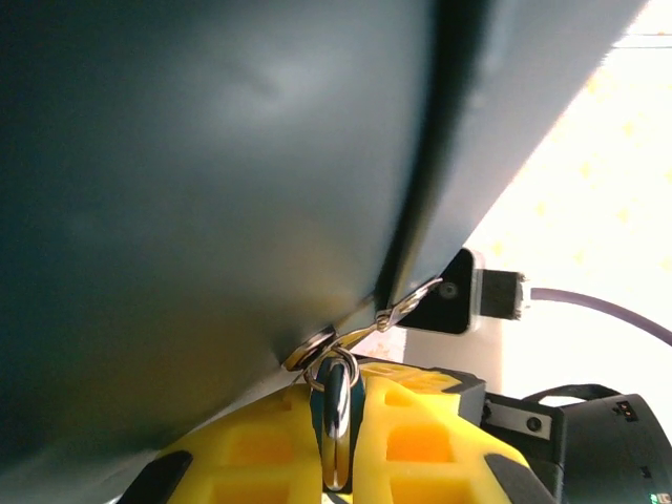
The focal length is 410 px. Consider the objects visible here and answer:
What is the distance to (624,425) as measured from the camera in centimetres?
20.4

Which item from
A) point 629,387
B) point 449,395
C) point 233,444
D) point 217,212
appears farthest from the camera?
point 629,387

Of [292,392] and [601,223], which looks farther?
[601,223]

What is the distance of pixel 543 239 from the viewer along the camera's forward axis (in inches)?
26.31

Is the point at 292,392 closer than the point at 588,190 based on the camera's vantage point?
Yes

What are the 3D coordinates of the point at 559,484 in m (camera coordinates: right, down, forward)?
(0.089, 0.090, 0.159)

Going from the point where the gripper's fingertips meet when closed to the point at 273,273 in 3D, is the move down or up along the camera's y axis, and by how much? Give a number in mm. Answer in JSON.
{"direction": "up", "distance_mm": 32}

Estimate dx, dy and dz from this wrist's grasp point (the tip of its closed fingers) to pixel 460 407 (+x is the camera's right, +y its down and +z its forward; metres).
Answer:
(0.040, 0.015, 0.038)

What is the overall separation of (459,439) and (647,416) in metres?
0.201

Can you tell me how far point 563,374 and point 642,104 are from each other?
1.478 ft

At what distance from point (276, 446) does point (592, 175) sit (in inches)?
29.58

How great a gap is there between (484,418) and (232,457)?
14.7 cm

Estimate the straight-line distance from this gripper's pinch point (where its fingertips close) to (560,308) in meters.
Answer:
0.669

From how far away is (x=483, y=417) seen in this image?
7.05 inches

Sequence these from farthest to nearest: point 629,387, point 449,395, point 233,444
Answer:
1. point 629,387
2. point 449,395
3. point 233,444

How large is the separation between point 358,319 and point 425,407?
0.026 metres

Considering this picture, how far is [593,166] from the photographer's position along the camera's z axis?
664 mm

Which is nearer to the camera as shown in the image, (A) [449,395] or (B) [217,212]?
(B) [217,212]

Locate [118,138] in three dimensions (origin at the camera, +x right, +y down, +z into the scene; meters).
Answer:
(-0.015, -0.008, 0.028)

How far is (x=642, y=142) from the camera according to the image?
65.3cm

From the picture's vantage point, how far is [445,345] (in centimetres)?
20.4

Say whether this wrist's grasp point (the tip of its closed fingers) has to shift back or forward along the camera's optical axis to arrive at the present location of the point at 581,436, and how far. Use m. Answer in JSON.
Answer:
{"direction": "forward", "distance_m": 0.113}

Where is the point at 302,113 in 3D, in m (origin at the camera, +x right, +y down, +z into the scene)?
(-0.002, -0.012, 0.037)

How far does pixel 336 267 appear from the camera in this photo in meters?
0.067

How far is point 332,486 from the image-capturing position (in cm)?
7.2

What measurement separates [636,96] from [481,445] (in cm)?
81.1

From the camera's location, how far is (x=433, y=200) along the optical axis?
65 mm
